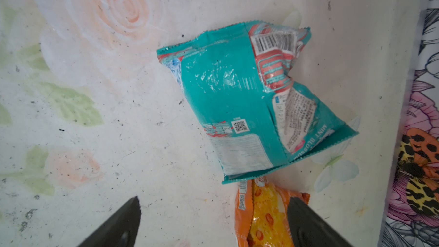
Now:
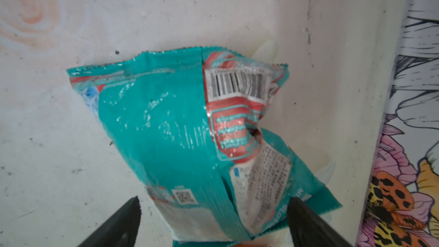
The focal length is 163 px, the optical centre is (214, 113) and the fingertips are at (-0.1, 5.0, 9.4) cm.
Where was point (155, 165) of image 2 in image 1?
[220, 105]
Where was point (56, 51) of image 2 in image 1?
[147, 39]
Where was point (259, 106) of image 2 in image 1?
[290, 56]
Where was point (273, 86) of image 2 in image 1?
[299, 43]
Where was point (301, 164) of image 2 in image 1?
[324, 107]
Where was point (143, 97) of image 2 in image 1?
[211, 60]
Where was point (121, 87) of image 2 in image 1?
[195, 55]
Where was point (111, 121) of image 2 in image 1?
[190, 78]
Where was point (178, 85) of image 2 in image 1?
[234, 48]
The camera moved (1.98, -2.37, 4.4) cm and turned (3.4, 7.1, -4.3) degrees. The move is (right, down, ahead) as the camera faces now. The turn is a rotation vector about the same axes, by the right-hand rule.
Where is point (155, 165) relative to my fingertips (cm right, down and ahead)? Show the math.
Match in image 1: (220, 105)
Lens distortion: small, but non-square pixels can throw off triangulation
Depth by eye ≈ 8.1 cm
Right of the camera ≈ -2.9 cm
Down from the camera ≈ 2.4 cm
From the fingertips = (right, down, depth) - fingertips = (-2.9, 2.4, 8.1) - (-0.1, 5.0, 9.4) = (-2.8, -2.6, -1.3) cm
Between the fingers? no
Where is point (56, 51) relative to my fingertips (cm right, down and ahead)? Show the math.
Match in image 1: (147, 39)
Lens distortion: small
Without the rotation = (147, 39) rotated by (-3.4, -7.1, 4.3) degrees = (130, 41)
Parallax in x = 130 - 56 = 74 px
Pixels from centre = 130 - 214 = -84 px
Depth = (focal length × move right - pixels from centre × move ahead) / parallax = (163 × 1.98 - (-84) × 4.4) / 74 = (322.74 - (-369.6)) / 74 = 692.34 / 74 = 9.4 cm
Right of the camera ≈ -9.0 cm
Down from the camera ≈ -3.4 cm
From the fingertips = (right, down, depth) - fingertips = (-9.0, -3.4, 9.4) - (-0.1, 5.0, 9.4) = (-8.9, -8.4, 0.0) cm
Between the fingers? no
